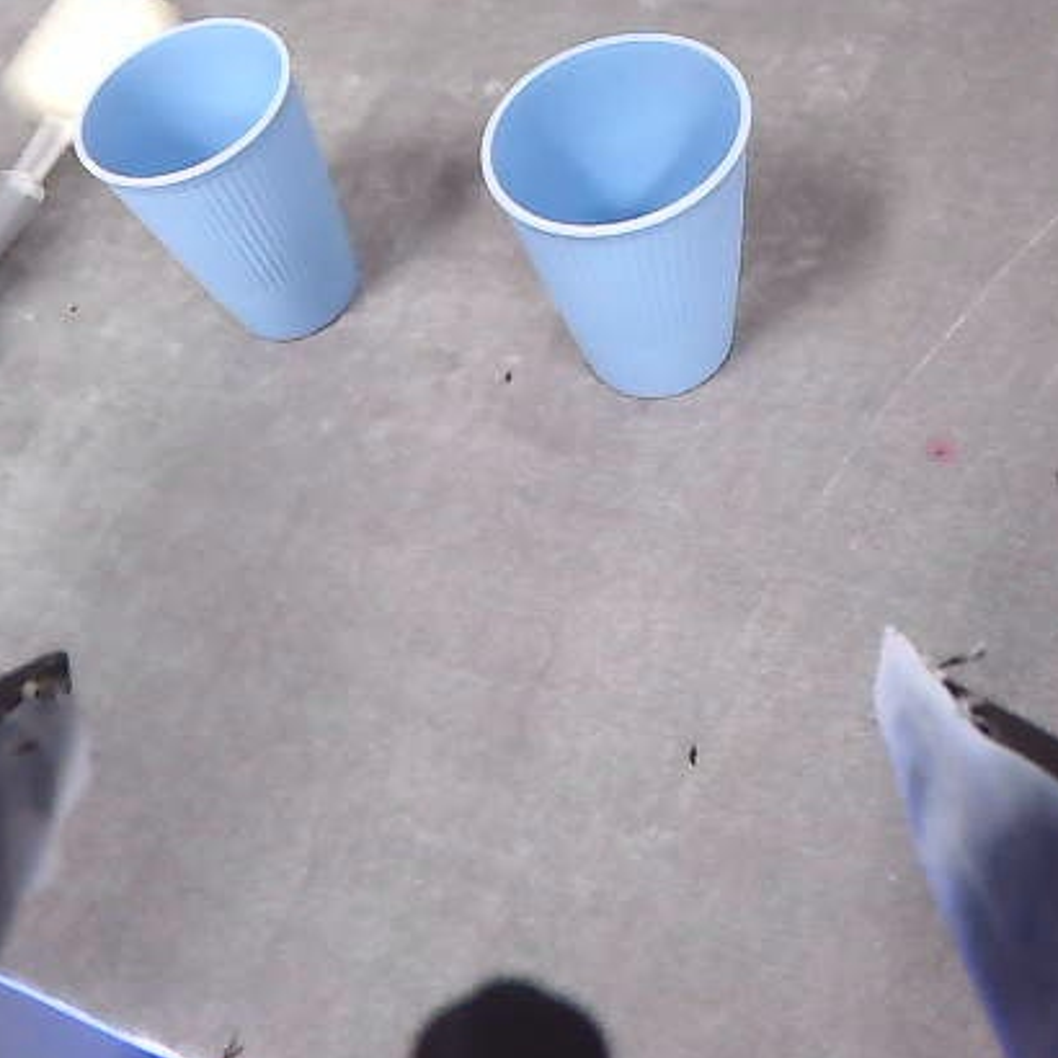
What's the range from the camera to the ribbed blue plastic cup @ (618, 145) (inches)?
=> 15.8 in
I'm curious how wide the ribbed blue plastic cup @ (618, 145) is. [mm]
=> 73 mm
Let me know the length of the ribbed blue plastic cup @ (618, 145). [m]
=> 0.119 m
